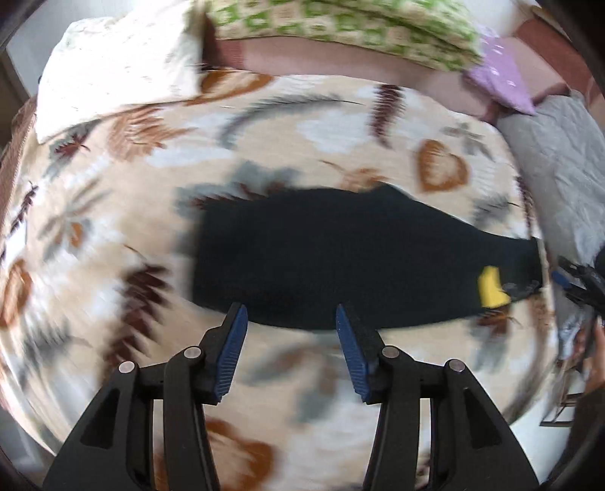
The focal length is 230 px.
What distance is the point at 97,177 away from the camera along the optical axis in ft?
0.798

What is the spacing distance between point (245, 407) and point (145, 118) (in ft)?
1.396

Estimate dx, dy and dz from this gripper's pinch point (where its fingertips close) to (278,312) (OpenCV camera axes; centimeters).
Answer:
(-1.1, 2.5, 7.8)

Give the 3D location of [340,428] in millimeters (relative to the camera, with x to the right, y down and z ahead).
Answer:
(49, 177, 173)

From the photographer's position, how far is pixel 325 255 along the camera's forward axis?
0.735ft

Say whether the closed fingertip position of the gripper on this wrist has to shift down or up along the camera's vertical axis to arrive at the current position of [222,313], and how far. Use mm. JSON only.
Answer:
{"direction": "down", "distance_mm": 27}

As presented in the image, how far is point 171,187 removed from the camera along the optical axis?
0.816 feet

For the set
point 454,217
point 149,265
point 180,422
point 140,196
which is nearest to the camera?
point 180,422

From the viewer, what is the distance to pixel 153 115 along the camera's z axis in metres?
0.290

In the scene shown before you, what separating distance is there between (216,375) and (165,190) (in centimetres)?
24.8

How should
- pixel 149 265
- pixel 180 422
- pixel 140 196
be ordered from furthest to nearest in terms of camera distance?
pixel 140 196, pixel 149 265, pixel 180 422

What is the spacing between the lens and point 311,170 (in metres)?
0.275

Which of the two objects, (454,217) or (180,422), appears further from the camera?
(454,217)

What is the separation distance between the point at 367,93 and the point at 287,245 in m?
0.361

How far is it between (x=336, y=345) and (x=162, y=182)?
0.888 feet

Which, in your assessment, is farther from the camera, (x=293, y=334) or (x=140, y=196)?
(x=140, y=196)

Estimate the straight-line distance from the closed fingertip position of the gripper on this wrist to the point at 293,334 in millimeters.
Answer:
91

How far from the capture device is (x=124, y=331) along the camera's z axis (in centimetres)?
18.1

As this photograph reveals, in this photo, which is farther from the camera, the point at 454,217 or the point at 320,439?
the point at 454,217

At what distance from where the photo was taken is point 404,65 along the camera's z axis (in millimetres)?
323

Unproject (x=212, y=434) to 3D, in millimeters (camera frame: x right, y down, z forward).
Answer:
(-74, 177, 158)

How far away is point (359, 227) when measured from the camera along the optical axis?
0.772 feet

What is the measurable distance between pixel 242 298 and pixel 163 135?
267 mm

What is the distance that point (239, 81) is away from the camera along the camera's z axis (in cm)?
33.4

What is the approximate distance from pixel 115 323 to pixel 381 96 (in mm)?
555

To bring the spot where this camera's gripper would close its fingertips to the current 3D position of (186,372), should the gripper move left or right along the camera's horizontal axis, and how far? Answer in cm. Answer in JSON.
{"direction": "left", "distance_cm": 3.4}

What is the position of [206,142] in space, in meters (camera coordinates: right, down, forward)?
(-0.114, -0.142, 0.278)
